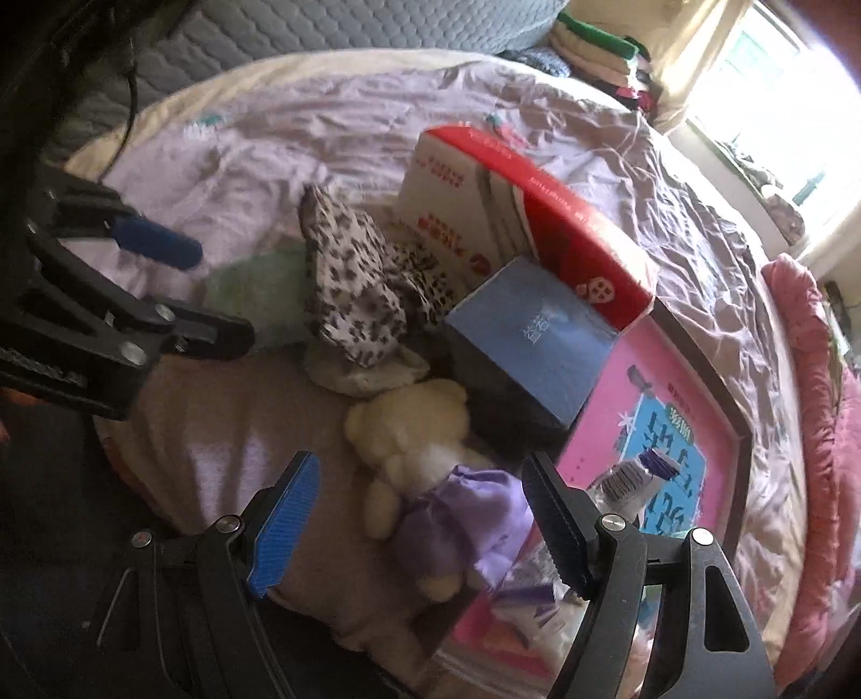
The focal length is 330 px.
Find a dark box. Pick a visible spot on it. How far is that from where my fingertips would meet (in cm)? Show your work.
Where the fingertips would meet: at (427, 459), depth ≈ 12.9 cm
Dark box: at (530, 348), depth ≈ 14.5 cm
Ahead = object depth - fingertip depth = 14.5 - 12.9 = 1.6 cm
Right of the fingertips ≈ 4.7 cm
Down from the fingertips ≈ -4.6 cm
Total distance = sqrt(ahead^2 + right^2 + down^2) = sqrt(1.6^2 + 4.7^2 + (-4.6)^2) = 6.8 cm
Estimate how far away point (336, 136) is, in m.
0.266
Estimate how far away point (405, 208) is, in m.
0.218
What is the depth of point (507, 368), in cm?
13.9
